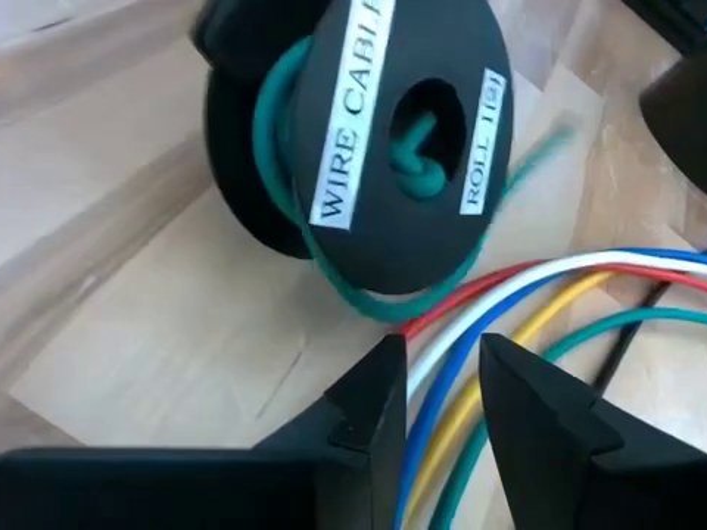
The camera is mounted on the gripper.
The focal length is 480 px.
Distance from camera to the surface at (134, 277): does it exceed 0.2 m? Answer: Nope
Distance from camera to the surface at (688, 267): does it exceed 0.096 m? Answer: Yep
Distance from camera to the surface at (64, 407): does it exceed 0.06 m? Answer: Yep
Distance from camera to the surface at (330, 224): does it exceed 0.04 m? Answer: Yep
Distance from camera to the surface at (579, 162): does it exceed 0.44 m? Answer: Nope
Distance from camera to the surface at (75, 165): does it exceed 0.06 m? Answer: Yep
